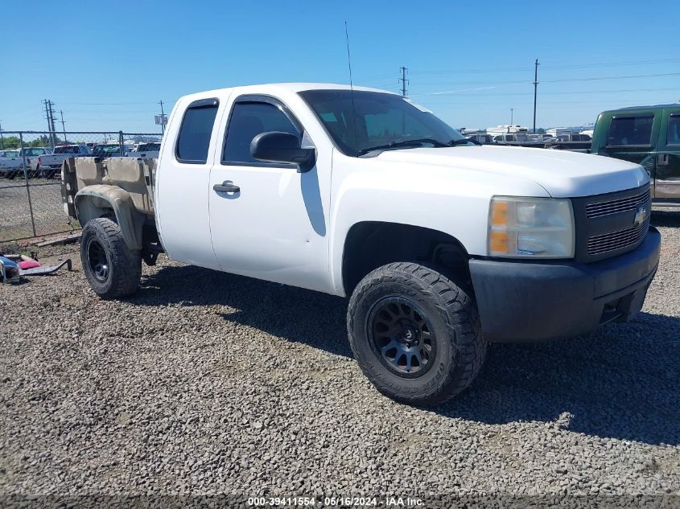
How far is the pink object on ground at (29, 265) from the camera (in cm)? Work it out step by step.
Endpoints: (18, 265), (40, 265)
True span ≈ 28.8 cm
Span in the image = 40 − 18 = 22 px
Focal length ≈ 590 px
Depth = focal length × true span / span in the image = 590 × 28.8 / 22 = 772.4 cm
